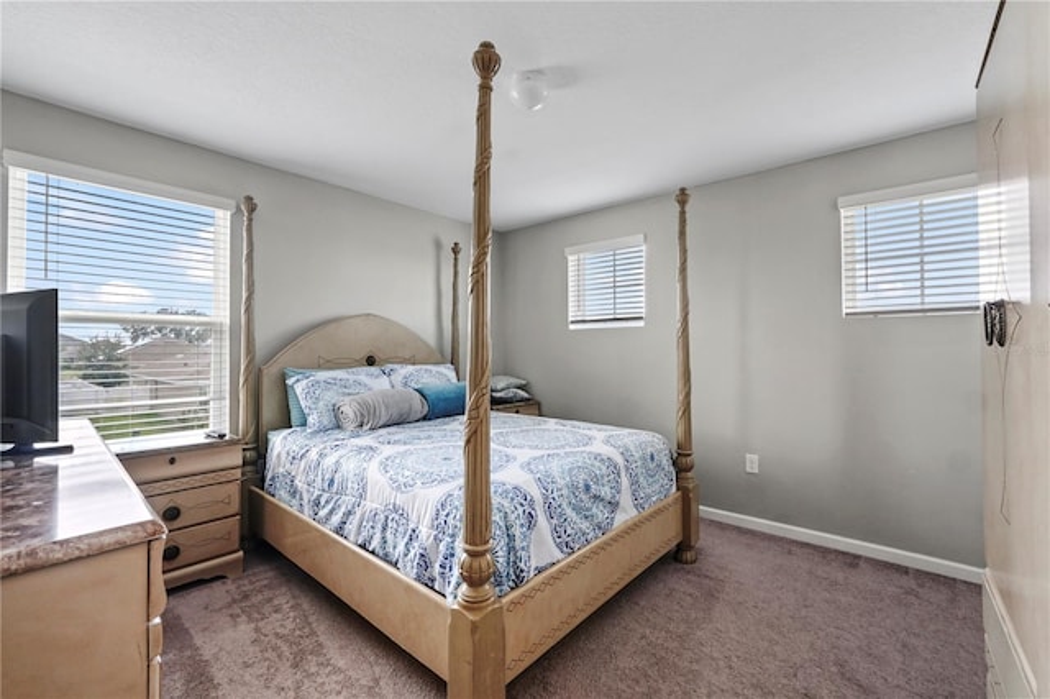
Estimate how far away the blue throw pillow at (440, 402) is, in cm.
318.9
